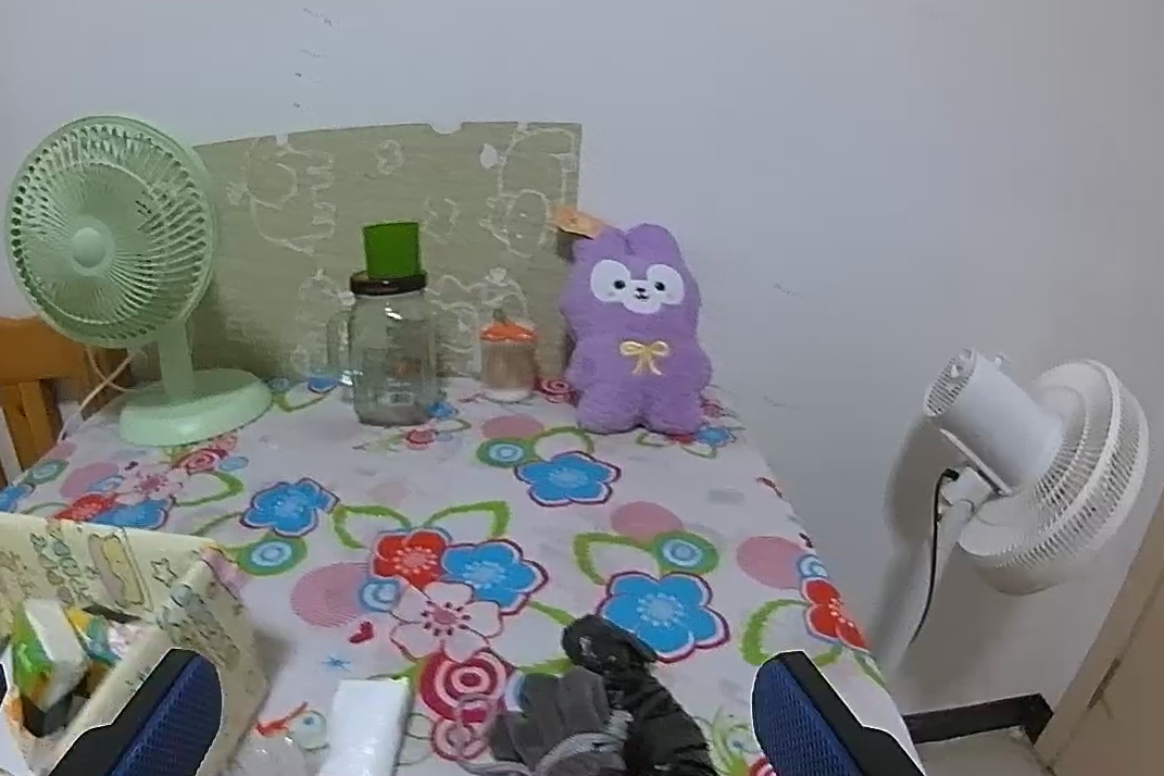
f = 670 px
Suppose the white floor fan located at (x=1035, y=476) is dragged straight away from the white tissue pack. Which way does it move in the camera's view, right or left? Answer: right
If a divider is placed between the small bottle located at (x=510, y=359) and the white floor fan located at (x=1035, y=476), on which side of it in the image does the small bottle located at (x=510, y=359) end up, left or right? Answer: left
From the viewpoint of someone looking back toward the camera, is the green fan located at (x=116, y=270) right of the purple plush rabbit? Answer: yes
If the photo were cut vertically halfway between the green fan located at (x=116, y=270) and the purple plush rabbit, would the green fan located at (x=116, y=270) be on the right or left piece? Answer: left
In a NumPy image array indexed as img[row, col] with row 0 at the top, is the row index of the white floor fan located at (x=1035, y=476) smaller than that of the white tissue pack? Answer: yes
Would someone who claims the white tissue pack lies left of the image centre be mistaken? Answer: no
